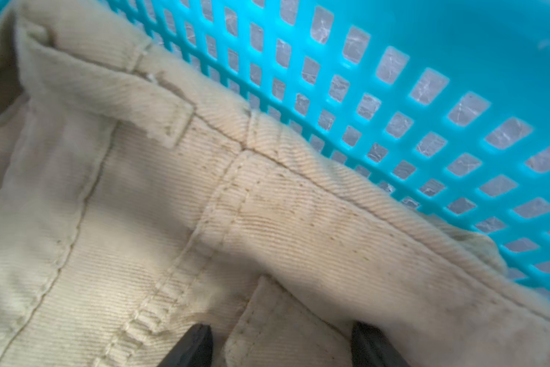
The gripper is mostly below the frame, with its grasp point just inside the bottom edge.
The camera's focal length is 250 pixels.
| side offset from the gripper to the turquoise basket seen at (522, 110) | 0.057 m right |
